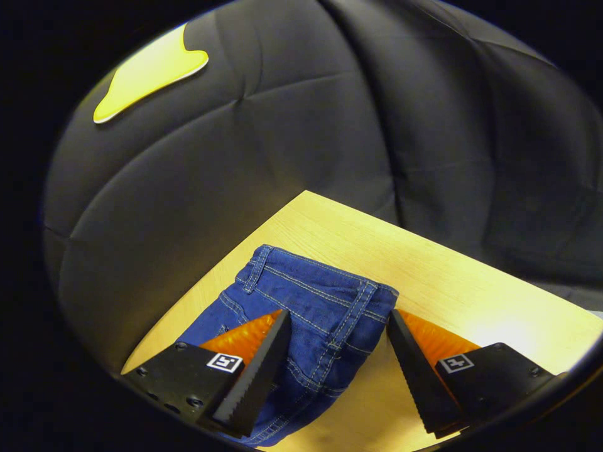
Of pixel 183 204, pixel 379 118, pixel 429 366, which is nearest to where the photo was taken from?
pixel 429 366

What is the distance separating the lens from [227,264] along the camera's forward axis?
12.57 inches

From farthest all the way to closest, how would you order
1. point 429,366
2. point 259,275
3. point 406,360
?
point 259,275, point 406,360, point 429,366

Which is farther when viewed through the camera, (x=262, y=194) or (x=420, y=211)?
(x=420, y=211)

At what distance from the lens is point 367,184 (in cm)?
43.8

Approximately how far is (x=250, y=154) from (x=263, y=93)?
0.112m

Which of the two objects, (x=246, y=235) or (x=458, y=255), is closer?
(x=458, y=255)

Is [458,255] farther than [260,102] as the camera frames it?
No

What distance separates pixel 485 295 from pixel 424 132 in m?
0.379

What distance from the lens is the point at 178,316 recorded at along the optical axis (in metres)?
0.282

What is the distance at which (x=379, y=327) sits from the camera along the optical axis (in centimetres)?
11.5

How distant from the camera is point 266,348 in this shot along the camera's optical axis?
0.087m

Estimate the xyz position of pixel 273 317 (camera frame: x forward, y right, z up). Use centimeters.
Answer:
(13.0, -2.2, -7.4)

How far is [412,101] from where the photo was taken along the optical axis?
11.37 inches

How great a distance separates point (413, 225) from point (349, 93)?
417 millimetres

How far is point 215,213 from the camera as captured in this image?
0.975 ft

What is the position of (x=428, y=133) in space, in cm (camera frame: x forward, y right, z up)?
(31.8, 25.6, 22.8)

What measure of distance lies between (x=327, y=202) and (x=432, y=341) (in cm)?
26.8

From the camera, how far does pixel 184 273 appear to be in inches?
12.03

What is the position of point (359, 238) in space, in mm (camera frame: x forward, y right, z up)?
(229, 68, -16)

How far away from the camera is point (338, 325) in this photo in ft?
0.387

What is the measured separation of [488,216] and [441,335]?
0.466 metres

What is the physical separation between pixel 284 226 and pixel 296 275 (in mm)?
155
